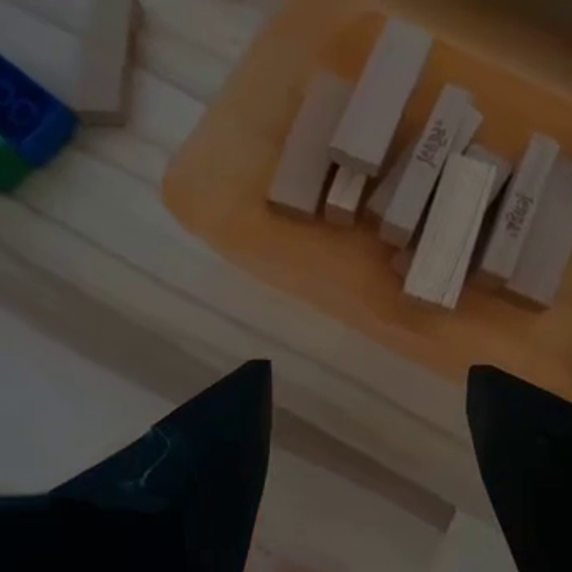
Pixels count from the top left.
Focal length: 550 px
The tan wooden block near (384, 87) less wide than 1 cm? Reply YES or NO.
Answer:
NO
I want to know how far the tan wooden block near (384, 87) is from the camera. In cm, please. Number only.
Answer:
26
